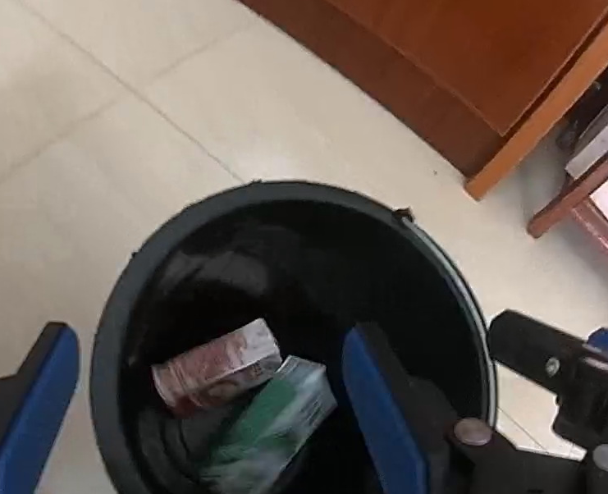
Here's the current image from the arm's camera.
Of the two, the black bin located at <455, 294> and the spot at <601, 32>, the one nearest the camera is the black bin located at <455, 294>.
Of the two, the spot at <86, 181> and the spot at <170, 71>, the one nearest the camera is the spot at <86, 181>.
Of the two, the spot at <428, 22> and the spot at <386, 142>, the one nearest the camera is the spot at <428, 22>.
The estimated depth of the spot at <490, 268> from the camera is 68.2 centimeters.
